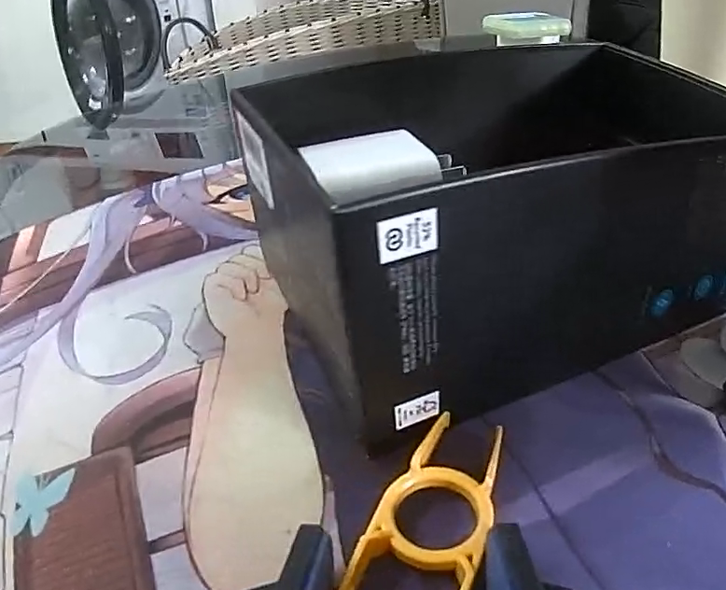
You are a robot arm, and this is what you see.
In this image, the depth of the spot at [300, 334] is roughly 193 mm.
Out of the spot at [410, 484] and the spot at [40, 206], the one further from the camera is the spot at [40, 206].
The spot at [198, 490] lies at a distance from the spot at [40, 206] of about 292 mm.
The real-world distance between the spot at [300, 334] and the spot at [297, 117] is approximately 81 mm.
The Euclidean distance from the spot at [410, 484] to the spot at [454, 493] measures 13 mm.
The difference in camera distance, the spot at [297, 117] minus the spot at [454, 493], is 72 mm.
